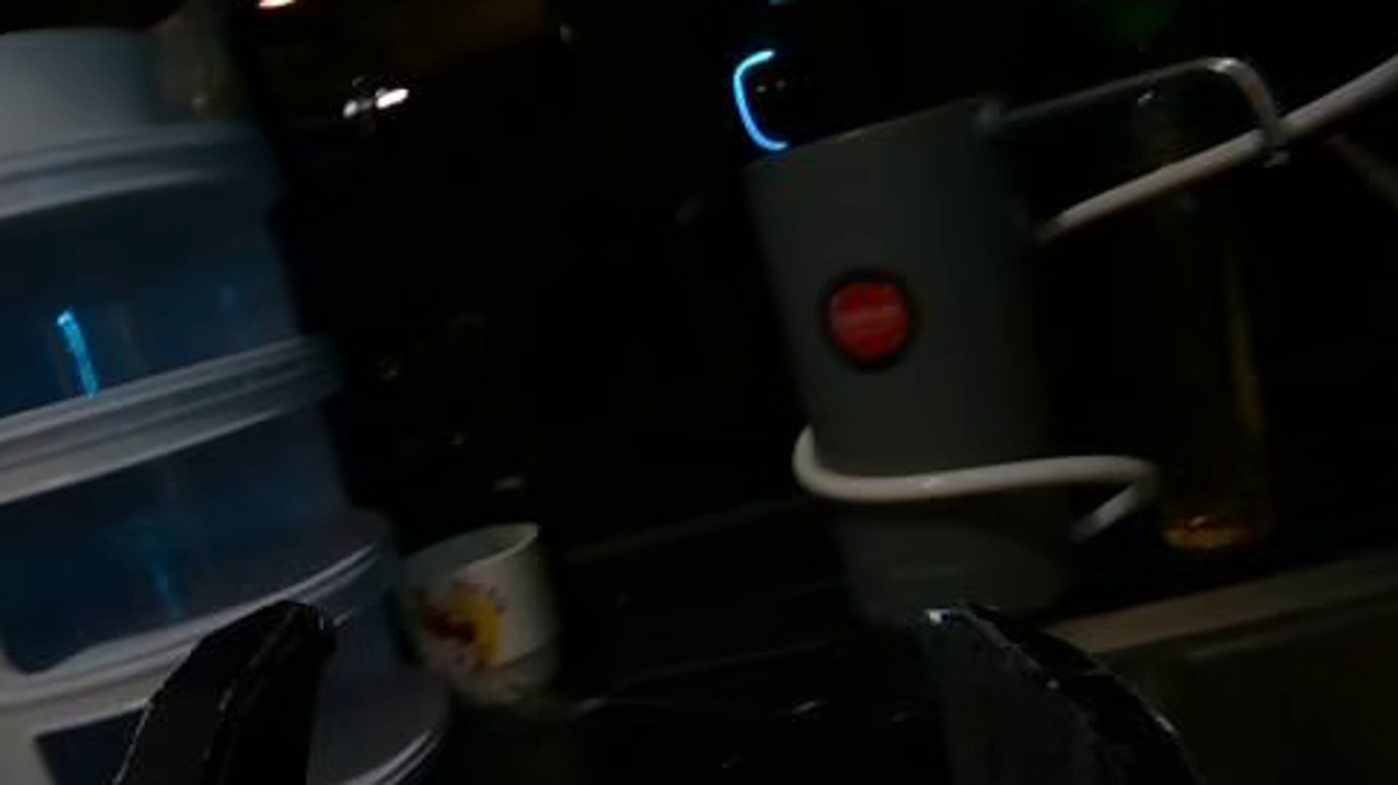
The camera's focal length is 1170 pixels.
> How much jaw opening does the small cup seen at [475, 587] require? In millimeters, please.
My estimate is 78 millimeters.
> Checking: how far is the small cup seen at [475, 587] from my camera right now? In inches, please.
It's about 24.4 inches away.
